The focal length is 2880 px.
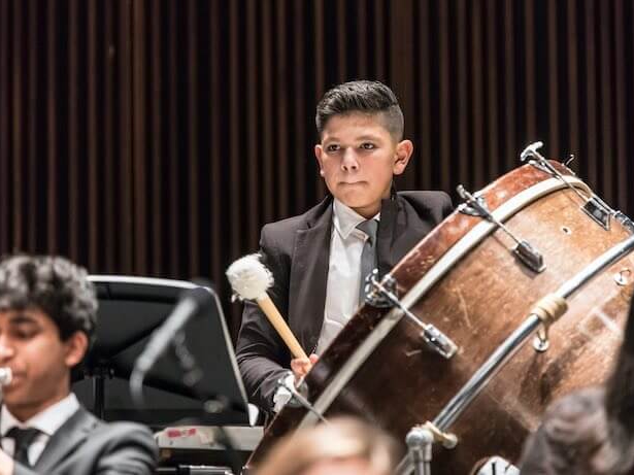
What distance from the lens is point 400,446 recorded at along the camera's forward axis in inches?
255

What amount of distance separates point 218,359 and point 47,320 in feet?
1.89

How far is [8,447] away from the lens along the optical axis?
17.3ft

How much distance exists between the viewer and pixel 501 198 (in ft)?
22.7

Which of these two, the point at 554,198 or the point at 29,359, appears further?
the point at 554,198

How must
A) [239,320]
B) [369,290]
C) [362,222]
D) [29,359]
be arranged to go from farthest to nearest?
[239,320] > [362,222] > [369,290] > [29,359]

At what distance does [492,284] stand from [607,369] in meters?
0.34

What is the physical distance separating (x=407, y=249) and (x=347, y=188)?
0.89ft

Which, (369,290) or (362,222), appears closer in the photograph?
(369,290)

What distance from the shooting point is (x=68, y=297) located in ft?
17.8

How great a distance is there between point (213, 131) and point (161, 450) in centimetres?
470

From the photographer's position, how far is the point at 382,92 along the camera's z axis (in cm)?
858

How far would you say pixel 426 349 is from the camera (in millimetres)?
6516

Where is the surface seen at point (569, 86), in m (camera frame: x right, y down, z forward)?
(0.95, -0.57, 10.87)

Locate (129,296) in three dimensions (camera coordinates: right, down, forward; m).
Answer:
(-0.39, 0.12, 6.02)

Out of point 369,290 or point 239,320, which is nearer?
point 369,290

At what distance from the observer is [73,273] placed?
5496 millimetres

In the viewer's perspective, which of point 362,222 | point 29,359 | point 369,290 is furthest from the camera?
point 362,222

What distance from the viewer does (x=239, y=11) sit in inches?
446

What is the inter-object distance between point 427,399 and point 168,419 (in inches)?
24.0

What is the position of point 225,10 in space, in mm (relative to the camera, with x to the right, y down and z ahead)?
(-361, -891, 11320)

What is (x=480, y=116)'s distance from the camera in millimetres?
10961

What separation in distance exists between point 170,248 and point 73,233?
403 mm
